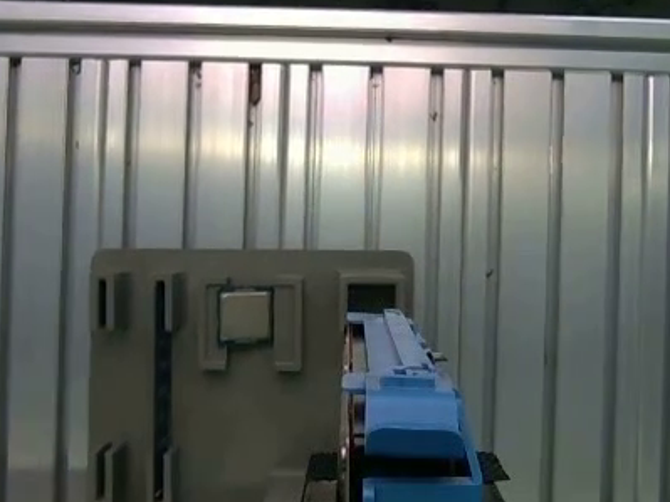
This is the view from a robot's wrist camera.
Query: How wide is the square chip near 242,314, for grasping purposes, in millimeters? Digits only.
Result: 31
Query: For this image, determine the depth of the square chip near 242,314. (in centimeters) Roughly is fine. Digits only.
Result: 42
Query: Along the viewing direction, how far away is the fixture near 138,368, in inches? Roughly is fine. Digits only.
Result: 17
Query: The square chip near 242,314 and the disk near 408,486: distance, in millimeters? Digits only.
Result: 305
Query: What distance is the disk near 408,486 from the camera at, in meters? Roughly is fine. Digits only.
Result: 0.12
